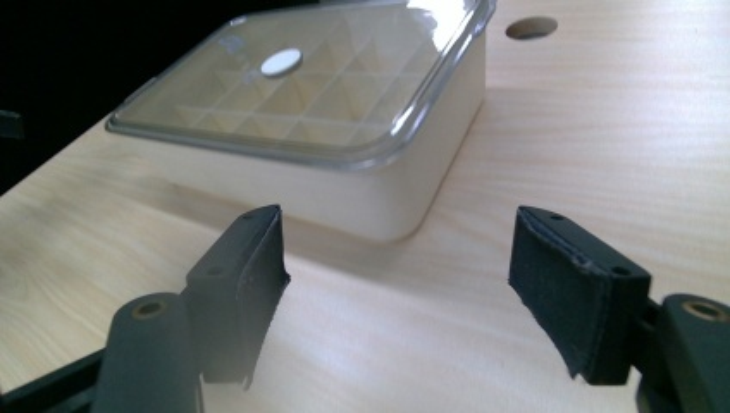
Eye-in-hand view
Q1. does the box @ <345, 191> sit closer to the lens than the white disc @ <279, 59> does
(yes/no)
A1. yes

